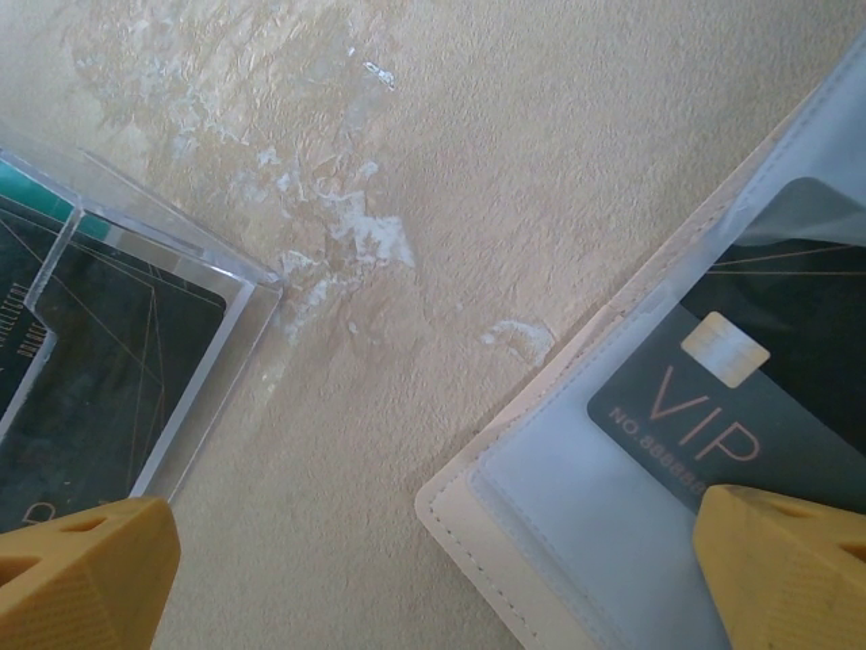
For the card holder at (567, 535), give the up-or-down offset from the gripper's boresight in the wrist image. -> Roughly 0.5 inches down.
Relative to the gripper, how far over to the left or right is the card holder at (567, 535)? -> My estimate is 1.1 inches to the right.
